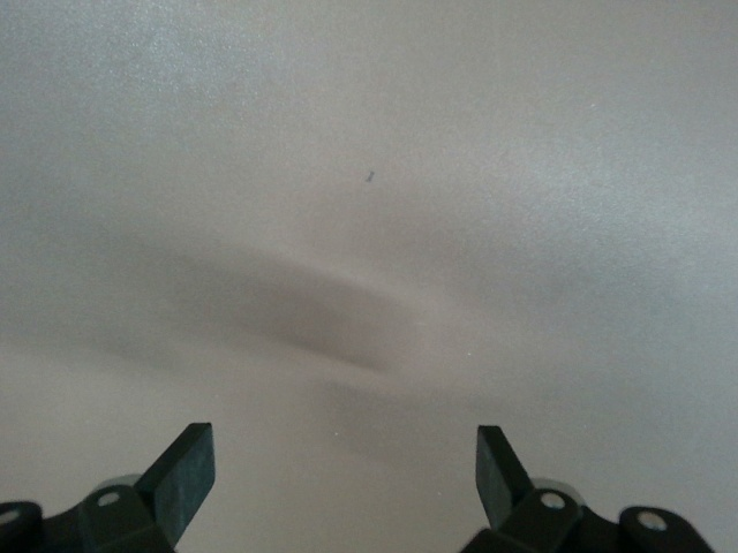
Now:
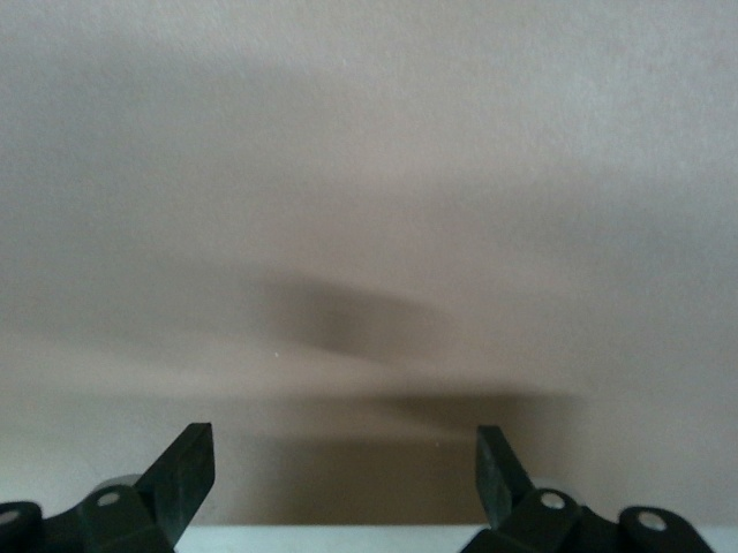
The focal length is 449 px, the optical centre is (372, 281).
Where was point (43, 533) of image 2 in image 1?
on the gripper
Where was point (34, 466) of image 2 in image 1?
out of view
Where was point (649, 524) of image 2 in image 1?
on the gripper
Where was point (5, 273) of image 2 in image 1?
out of view
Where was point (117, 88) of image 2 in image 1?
[339, 494]
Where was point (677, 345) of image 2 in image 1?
out of view
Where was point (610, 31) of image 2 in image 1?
[700, 496]
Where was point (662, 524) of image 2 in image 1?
on the gripper
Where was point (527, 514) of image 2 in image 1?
on the gripper
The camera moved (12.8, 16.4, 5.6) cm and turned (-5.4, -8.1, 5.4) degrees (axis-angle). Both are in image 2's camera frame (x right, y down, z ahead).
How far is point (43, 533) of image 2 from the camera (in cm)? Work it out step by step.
In image 1: it moves with the camera, so can't triangulate
Estimated depth ≈ 9.8 cm
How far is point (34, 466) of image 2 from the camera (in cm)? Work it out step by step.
In image 1: out of view, so can't triangulate
Estimated depth ≈ 26.4 cm
